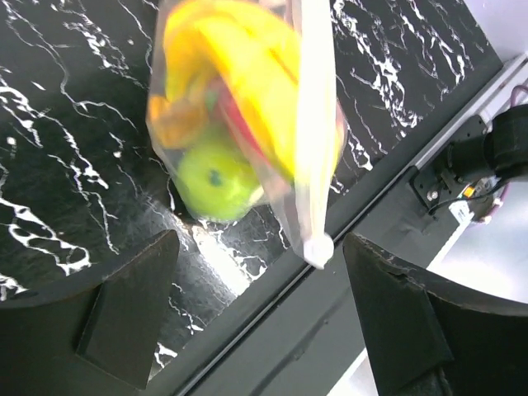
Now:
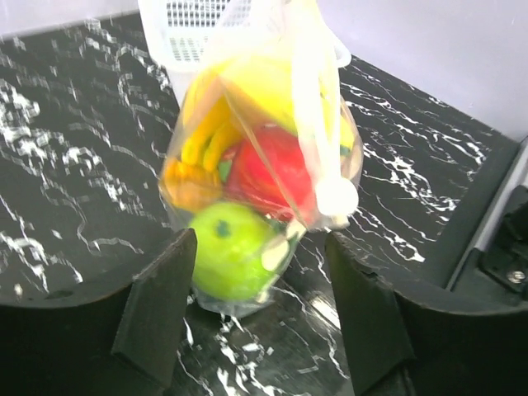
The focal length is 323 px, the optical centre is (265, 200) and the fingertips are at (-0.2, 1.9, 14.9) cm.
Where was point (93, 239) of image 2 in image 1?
[79, 100]
